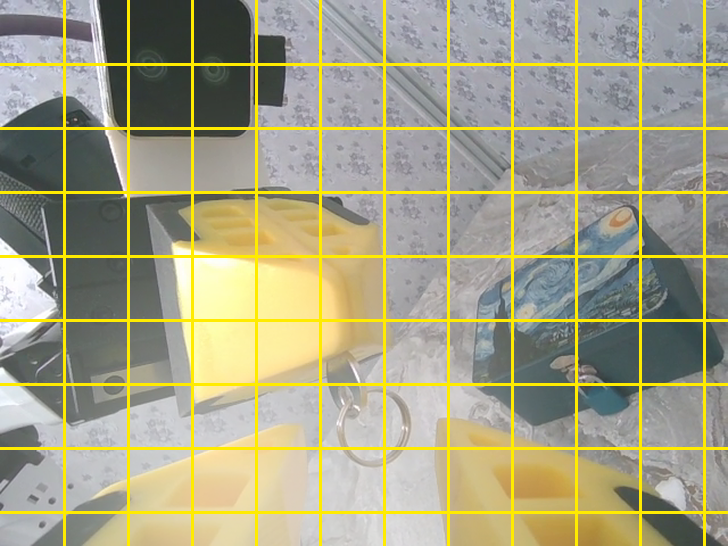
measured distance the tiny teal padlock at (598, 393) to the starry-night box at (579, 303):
2.8in
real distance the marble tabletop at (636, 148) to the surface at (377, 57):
17.9in
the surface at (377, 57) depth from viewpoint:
30.7in
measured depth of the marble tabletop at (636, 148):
21.1in
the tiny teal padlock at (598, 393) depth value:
13.5in
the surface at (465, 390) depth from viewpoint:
20.4in
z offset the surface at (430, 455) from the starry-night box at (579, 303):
6.1in
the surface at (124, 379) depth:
5.3in
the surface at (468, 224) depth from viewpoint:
34.2in
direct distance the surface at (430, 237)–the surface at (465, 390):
15.2in
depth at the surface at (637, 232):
13.4in
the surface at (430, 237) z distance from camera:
33.3in
